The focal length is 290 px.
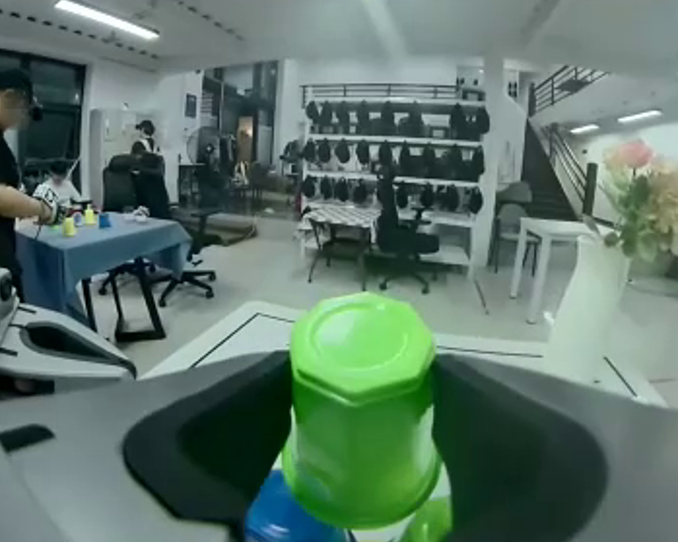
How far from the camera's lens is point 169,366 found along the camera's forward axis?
0.440 meters

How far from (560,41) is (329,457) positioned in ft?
14.067

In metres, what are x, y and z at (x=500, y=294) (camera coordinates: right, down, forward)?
(1.535, 0.267, 2.601)

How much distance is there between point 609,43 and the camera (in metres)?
1.923

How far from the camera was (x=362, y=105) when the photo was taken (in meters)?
2.763

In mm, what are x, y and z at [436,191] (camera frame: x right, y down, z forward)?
(1017, -817, 2867)

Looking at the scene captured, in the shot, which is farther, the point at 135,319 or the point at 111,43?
the point at 111,43

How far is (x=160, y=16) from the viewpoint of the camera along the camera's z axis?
2456 millimetres

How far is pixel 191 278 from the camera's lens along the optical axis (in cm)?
241.7

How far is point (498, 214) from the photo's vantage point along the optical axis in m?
3.265

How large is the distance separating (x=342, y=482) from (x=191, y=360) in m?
0.445

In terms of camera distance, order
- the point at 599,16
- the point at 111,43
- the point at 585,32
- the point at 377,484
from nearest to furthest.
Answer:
the point at 377,484 → the point at 599,16 → the point at 585,32 → the point at 111,43

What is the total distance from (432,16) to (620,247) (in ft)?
11.696

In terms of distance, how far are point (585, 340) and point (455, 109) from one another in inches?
112.70

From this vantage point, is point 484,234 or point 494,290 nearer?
point 494,290

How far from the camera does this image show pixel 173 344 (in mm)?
1770

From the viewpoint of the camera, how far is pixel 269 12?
100.95 inches

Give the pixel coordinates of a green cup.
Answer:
[360,405]
